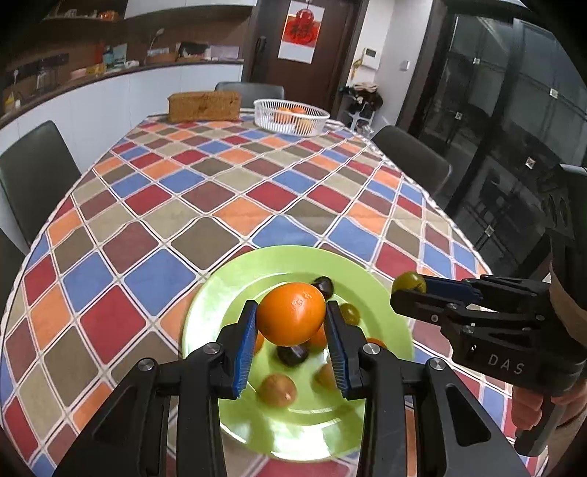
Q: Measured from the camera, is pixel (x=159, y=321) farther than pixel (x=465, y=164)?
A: Nope.
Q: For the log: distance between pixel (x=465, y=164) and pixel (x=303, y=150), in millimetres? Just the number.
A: 1287
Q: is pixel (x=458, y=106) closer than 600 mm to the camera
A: Nope.
